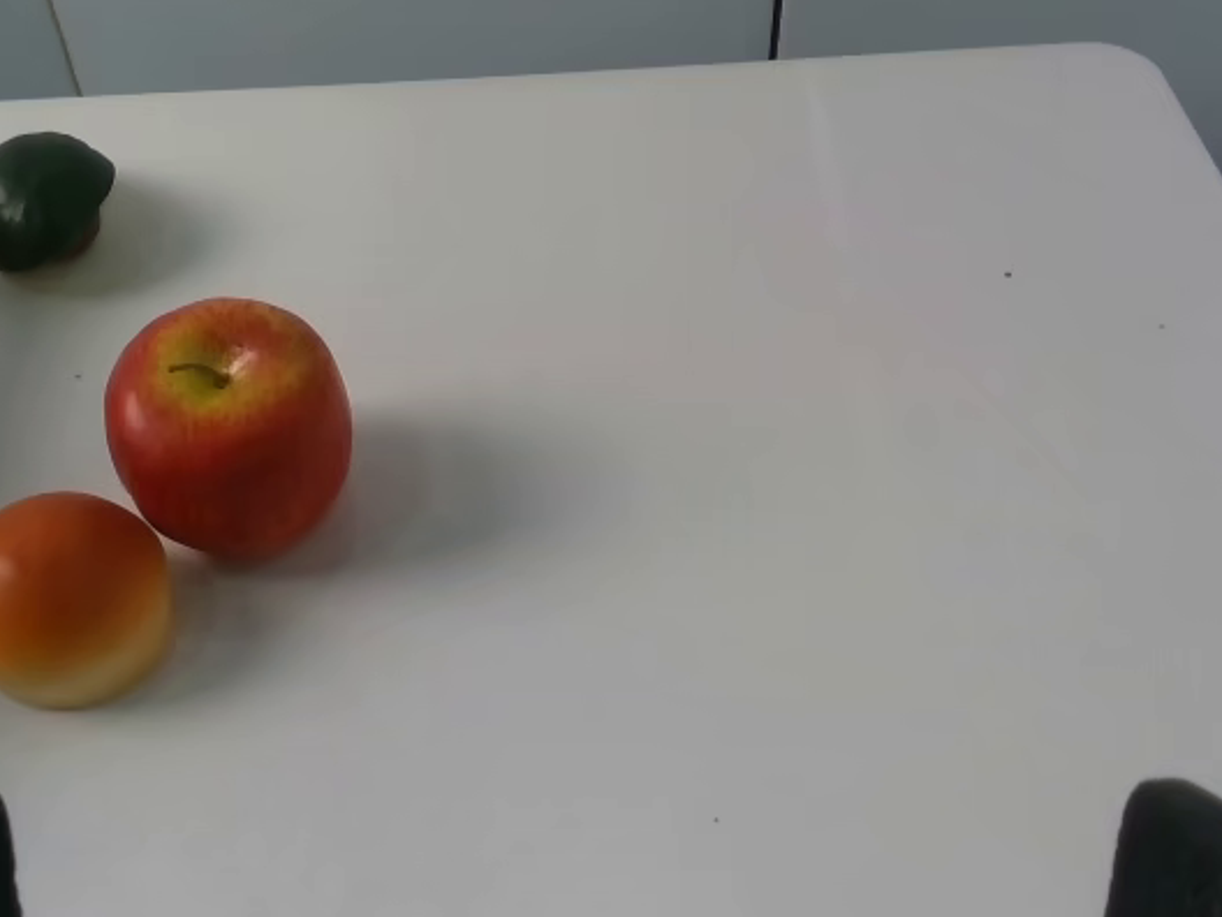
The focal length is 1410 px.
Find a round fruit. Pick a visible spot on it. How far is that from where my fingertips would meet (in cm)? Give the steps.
Where the fingertips would meet: pixel (543, 817), depth ≈ 12.0 cm
Round fruit: pixel (61, 598), depth ≈ 41.6 cm
Ahead = object depth - fingertip depth = 41.6 - 12.0 = 29.6 cm
Right of the fingertips ≈ -13.6 cm
Down from the fingertips ≈ 0.9 cm
Straight-line distance = √(ahead² + right² + down²) = √(29.6² + (-13.6)² + 0.9²) = 32.6 cm
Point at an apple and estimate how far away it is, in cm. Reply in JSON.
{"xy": [227, 422], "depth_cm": 43.6}
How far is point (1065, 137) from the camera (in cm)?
61.8
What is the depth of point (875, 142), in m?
0.620
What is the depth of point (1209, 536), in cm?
47.4
